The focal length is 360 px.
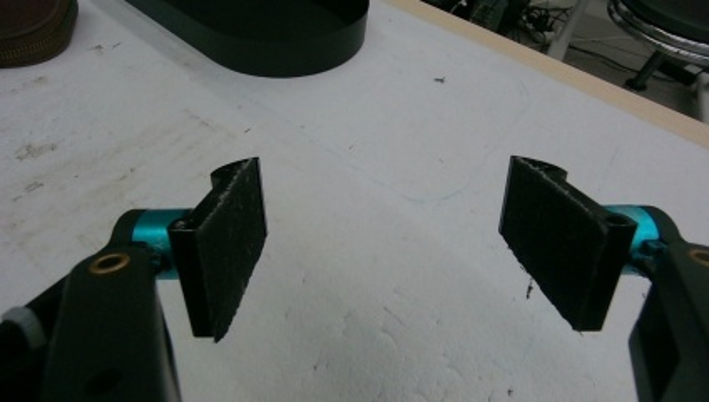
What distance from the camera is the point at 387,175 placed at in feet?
0.753

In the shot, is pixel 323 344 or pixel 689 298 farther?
pixel 323 344

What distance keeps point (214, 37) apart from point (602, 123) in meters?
0.303

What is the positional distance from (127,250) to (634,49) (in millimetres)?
2201

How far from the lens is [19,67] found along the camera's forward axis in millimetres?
266

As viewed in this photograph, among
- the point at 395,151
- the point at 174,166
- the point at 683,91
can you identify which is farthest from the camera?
the point at 683,91

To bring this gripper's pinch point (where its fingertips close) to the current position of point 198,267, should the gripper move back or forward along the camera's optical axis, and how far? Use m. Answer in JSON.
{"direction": "back", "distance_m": 0.041}

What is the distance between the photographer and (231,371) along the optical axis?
154 millimetres

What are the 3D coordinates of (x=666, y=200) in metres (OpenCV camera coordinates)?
(0.205, 0.000, 0.237)

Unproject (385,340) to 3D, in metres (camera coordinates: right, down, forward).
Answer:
(0.014, 0.065, 0.167)

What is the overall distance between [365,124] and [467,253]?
11.4 cm

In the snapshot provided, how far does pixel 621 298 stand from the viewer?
19.0 centimetres

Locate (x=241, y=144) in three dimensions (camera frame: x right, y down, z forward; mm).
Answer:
(-73, -36, 236)

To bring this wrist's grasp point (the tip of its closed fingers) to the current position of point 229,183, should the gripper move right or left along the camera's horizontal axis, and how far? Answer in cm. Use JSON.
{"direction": "left", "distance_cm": 3.9}

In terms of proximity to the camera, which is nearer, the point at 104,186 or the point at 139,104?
the point at 104,186

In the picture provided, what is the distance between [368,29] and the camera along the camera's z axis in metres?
0.339

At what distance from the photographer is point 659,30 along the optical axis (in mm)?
705

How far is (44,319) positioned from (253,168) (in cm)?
5.5

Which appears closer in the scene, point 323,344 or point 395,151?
point 323,344

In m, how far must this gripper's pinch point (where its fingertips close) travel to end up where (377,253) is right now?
0.086

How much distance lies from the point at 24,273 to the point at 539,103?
34.6 cm

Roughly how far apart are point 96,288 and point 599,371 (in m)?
0.200

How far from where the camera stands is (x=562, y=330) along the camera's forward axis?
17.7 centimetres

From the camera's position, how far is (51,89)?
25.4 cm

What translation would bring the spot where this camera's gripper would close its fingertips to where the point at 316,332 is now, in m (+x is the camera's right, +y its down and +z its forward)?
(-0.026, 0.054, 0.055)

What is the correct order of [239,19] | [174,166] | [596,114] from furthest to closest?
[239,19], [596,114], [174,166]

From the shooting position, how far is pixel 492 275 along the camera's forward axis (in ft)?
0.631
